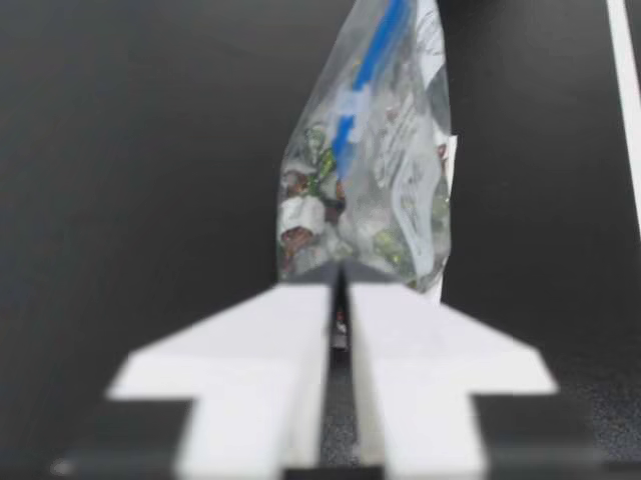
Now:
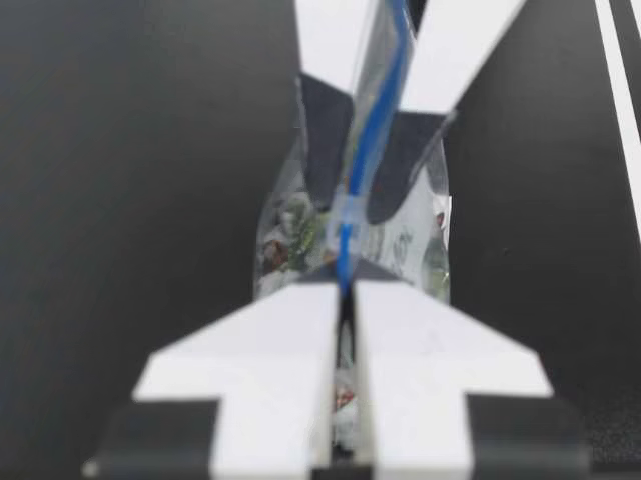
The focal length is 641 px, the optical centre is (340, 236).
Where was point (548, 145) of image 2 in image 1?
[548, 89]
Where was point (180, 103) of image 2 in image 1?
[202, 48]
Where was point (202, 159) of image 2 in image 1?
[224, 99]
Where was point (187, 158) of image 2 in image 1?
[210, 98]
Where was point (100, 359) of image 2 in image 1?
[136, 276]
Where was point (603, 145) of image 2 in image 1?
[600, 90]
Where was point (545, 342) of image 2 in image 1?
[541, 266]
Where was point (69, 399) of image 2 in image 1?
[109, 311]
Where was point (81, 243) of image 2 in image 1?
[114, 174]
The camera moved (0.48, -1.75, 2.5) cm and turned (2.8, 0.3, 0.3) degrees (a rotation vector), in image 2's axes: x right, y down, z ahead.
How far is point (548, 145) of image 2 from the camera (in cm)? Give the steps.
In image 1: (548, 89)
Lens distortion: small
Corrected for the turn = (548, 89) rotated by (-2.8, -0.3, -0.3) degrees = (542, 121)
Shift in y = 121 − 145 = -24 px
Pixels from centre = 121 − 236 = -115 px
Depth = (focal length × move down − pixels from centre × move ahead) / shift = (641 × (-1.75) − (-115) × 2.5) / (-24) = (-1121.75 − (-287.5)) / (-24) = -834.25 / (-24) = 34.8 cm
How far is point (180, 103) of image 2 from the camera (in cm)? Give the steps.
In image 1: (202, 48)
Lens distortion: small
Corrected for the turn = (202, 48) rotated by (-2.8, -0.3, -0.3) degrees = (199, 82)
Shift in y = 82 − 103 = -21 px
Pixels from centre = 82 − 236 = -154 px
Depth = (focal length × move down − pixels from centre × move ahead) / shift = (641 × (-1.75) − (-154) × 2.5) / (-21) = (-1121.75 − (-385)) / (-21) = -736.75 / (-21) = 35.1 cm
